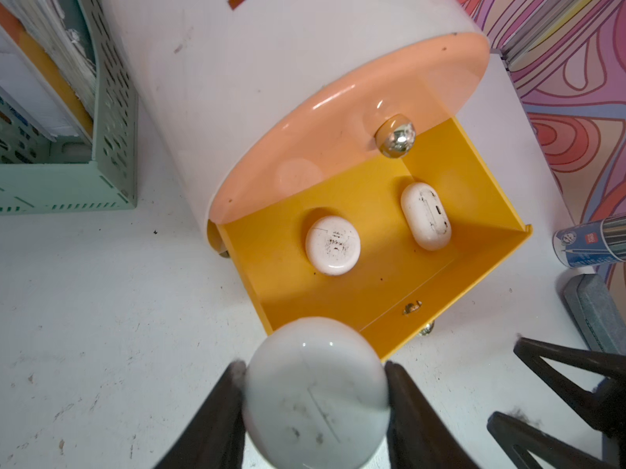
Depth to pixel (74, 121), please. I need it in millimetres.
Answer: 247 millimetres
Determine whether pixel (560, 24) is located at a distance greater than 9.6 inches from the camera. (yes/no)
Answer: Yes
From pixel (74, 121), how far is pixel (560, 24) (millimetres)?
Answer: 836 millimetres
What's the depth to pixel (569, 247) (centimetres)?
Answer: 43.3 centimetres
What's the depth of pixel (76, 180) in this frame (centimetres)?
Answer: 23.4 centimetres
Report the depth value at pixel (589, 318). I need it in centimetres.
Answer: 39.9 centimetres
